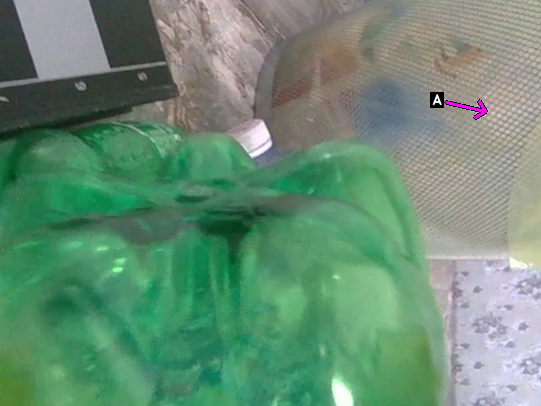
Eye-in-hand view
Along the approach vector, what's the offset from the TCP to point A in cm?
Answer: 22.8 cm.
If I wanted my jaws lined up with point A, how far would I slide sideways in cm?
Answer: Right 11.9 cm.
